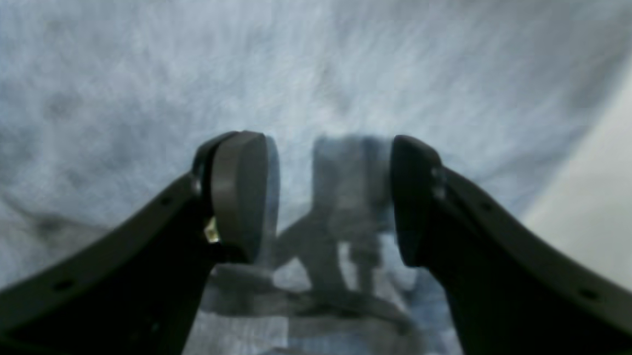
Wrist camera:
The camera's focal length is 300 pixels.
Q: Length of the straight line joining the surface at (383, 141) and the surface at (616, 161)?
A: Just about 4.0 inches.
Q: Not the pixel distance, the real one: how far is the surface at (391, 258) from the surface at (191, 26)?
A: That's roughly 5.2 inches.
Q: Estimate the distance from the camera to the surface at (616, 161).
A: I'd estimate 4.9 inches.
